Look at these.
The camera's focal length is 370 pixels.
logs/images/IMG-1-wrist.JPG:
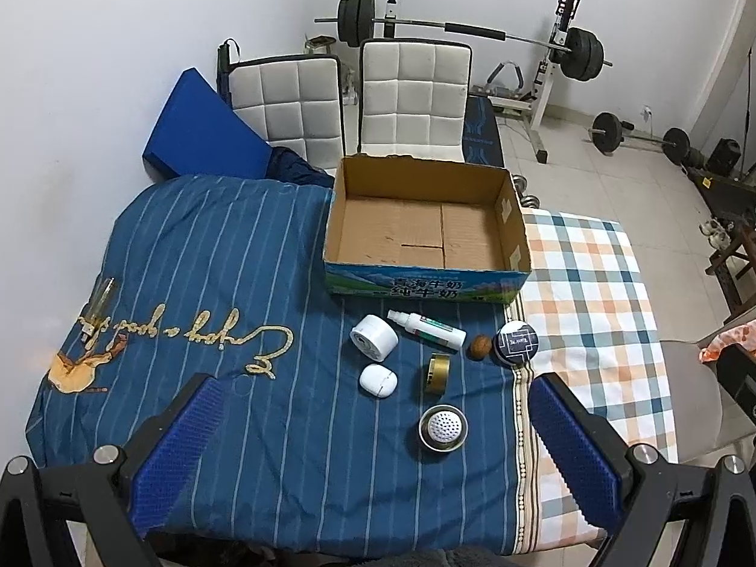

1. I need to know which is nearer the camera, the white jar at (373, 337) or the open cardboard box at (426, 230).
the white jar
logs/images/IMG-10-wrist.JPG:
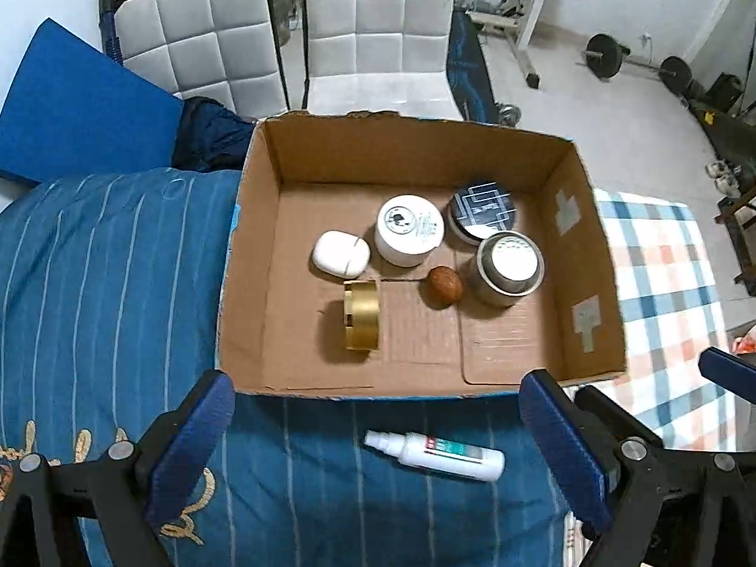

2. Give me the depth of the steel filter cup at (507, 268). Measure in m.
0.33 m
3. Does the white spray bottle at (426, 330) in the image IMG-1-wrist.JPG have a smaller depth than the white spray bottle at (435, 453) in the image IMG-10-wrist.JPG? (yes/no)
no
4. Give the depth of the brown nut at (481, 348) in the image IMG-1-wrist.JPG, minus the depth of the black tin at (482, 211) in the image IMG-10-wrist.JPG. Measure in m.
0.17 m
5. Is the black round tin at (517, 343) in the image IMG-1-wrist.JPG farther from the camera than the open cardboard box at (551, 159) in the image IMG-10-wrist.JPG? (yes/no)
yes
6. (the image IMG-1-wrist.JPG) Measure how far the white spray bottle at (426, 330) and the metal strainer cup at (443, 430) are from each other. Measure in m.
0.16 m
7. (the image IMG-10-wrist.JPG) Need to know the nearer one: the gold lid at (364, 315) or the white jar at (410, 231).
the gold lid
